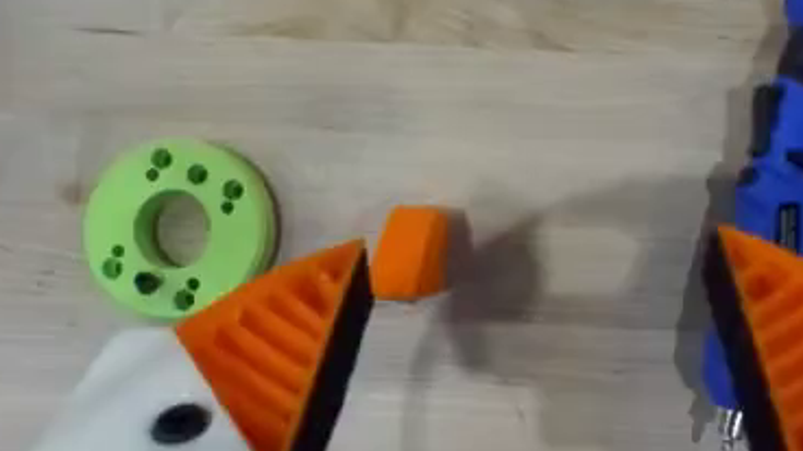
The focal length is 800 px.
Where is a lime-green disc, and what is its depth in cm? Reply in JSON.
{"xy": [166, 168], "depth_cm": 38.4}
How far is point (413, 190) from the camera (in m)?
0.40
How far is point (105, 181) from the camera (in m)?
0.39
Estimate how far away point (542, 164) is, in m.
0.40
